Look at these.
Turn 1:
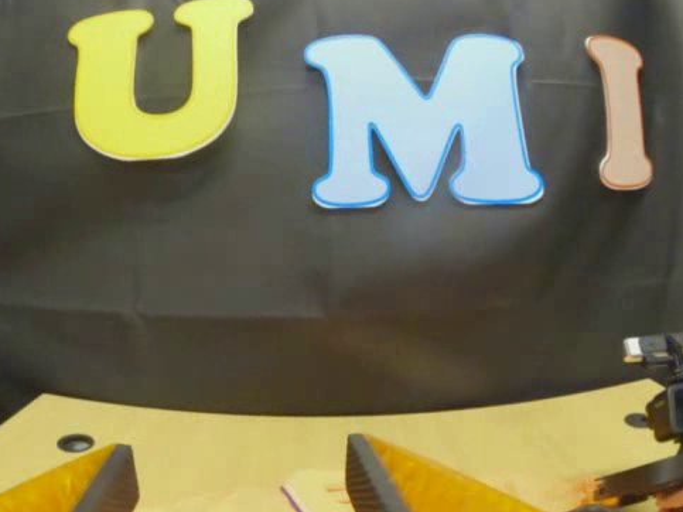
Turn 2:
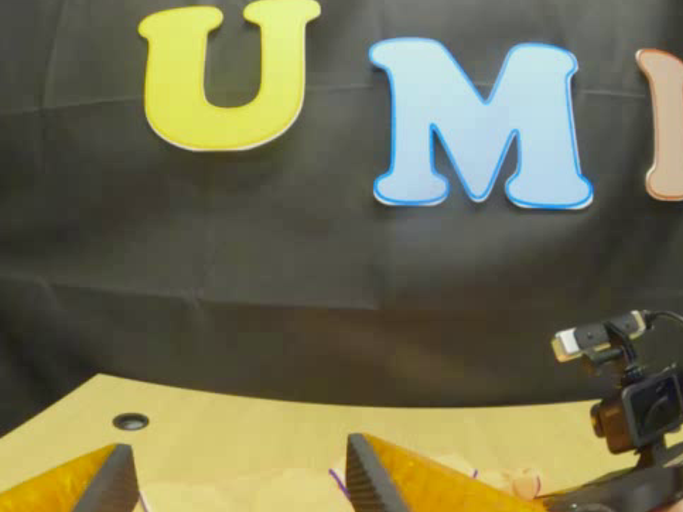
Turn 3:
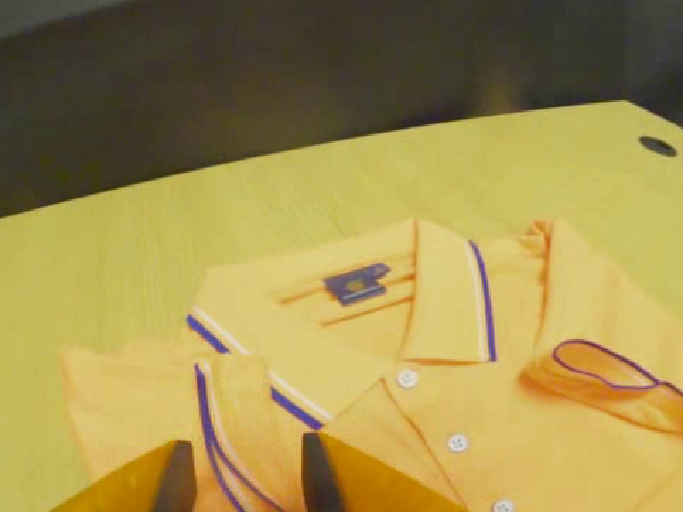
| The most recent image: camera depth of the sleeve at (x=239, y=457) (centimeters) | 17 |
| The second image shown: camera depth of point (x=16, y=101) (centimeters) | 76 |
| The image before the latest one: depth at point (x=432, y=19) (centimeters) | 69 |
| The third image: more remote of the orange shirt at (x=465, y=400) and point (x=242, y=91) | point (x=242, y=91) |
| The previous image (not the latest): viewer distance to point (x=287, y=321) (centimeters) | 75 |
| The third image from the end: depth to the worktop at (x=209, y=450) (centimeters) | 57 |
